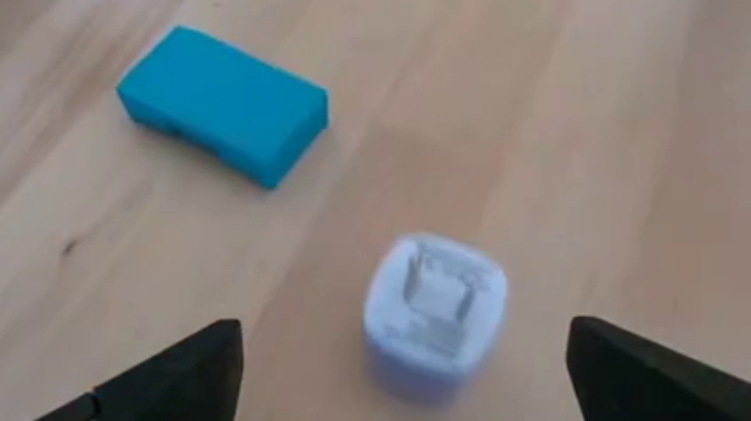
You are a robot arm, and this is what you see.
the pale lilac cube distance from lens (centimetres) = 13
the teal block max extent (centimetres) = 6
